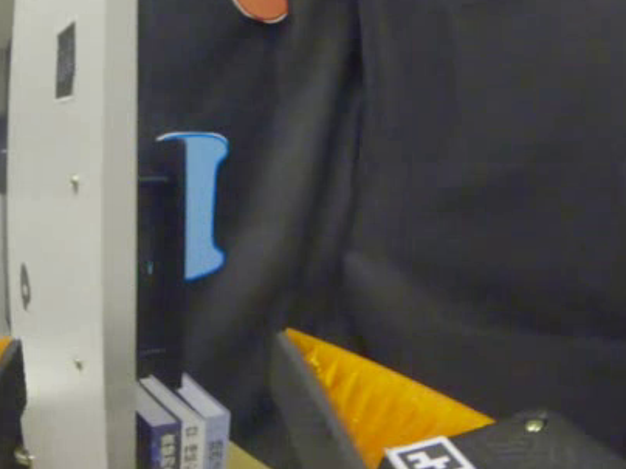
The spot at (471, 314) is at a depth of 91.7 centimeters.
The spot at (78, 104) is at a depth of 21.0 centimeters.
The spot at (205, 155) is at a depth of 89.5 centimeters.
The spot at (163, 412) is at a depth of 59.5 centimeters.
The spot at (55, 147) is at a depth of 24.6 centimeters.
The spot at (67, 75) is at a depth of 22.0 centimeters.
